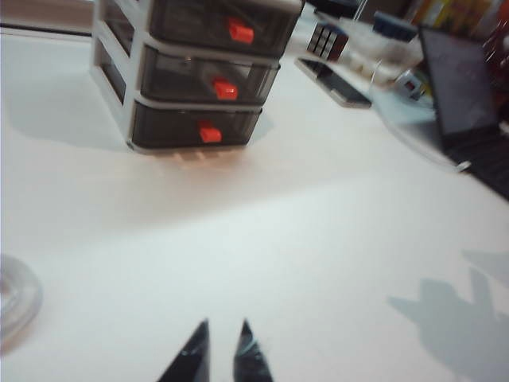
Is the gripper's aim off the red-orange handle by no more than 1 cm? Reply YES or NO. NO
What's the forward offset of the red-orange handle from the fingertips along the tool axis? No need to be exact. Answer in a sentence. It's 25 cm.
